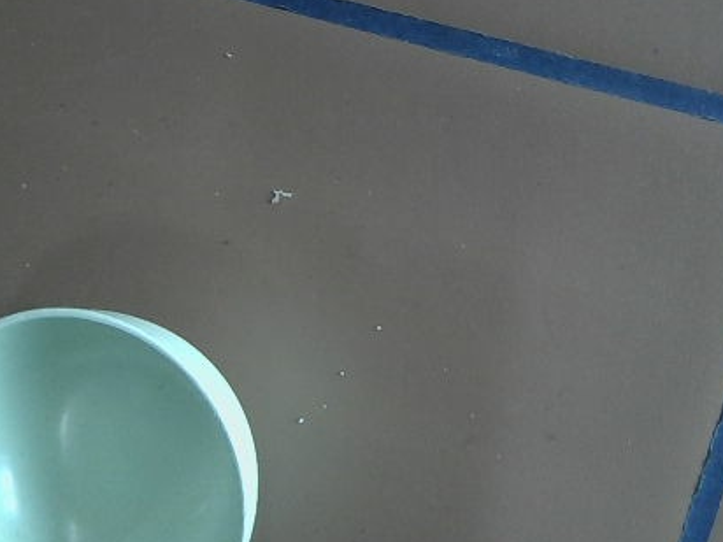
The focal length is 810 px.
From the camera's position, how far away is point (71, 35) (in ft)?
1.106

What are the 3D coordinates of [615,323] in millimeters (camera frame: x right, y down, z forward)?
(96, 20, 304)

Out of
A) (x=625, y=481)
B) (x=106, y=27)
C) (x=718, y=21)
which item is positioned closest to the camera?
(x=718, y=21)

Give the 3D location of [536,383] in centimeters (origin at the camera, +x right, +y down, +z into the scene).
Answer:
(6.8, 4.3, 31.4)

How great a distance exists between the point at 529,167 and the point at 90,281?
0.617 feet

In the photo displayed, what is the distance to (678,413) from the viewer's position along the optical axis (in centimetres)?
30.4

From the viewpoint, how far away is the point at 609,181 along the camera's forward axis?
29.8 centimetres

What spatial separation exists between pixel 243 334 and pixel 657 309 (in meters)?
0.164

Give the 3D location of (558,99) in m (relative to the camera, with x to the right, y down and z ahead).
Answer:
(0.074, -0.065, 0.298)

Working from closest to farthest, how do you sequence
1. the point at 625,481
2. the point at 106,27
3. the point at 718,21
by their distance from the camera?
the point at 718,21
the point at 625,481
the point at 106,27

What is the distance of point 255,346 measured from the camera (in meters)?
0.338

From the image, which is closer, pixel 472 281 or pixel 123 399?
pixel 472 281

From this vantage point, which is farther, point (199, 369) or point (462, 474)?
point (462, 474)

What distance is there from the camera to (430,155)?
311mm

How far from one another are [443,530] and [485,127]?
16.1 cm

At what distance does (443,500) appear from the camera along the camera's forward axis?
329 mm

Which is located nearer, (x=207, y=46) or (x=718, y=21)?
(x=718, y=21)

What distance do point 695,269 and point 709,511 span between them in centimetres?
9.2

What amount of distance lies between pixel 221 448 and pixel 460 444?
0.095 metres

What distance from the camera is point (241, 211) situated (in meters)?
0.331

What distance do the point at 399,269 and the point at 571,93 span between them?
94 mm

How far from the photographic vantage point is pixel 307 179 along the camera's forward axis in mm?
323

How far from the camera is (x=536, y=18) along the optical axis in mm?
295
